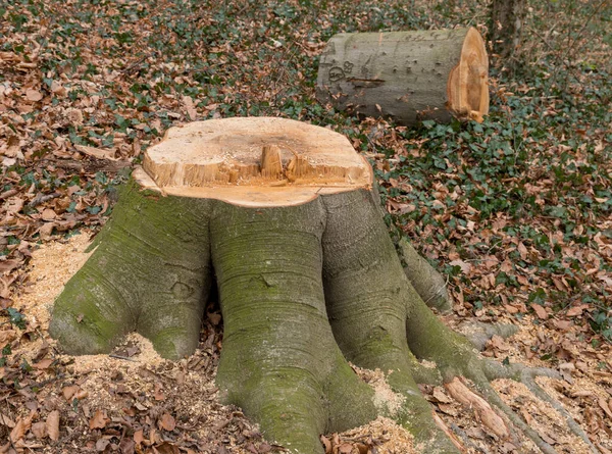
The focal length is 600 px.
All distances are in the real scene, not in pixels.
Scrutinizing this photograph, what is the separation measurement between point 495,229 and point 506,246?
26cm

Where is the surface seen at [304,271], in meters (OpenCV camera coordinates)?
(-0.01, 0.23, 3.12)

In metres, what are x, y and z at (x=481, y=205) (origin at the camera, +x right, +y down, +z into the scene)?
(1.66, -0.20, 5.64)

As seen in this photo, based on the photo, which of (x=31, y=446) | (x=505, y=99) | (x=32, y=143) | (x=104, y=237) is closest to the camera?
(x=31, y=446)

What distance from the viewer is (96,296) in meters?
3.17

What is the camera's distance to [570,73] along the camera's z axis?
9.28 metres

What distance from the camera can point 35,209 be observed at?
13.8 ft

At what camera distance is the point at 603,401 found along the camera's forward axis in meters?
3.98

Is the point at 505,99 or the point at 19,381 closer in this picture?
the point at 19,381

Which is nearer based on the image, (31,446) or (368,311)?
(31,446)

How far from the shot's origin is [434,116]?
676cm

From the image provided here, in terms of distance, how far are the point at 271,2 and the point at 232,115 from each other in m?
3.90

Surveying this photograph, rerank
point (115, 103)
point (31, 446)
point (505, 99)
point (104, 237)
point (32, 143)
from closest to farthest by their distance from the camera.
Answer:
point (31, 446) → point (104, 237) → point (32, 143) → point (115, 103) → point (505, 99)

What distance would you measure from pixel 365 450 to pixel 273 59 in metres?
6.00

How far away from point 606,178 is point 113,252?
5.50 m

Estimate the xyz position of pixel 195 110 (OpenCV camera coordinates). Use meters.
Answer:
(-1.16, -1.22, 6.25)

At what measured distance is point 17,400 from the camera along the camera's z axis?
2.75 m

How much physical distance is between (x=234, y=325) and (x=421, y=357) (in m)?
1.33

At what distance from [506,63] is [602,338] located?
17.4 feet

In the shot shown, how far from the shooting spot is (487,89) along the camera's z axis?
700 cm

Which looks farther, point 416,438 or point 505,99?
point 505,99

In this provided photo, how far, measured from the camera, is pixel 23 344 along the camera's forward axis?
3.06 m

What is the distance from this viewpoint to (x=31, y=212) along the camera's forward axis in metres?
4.16
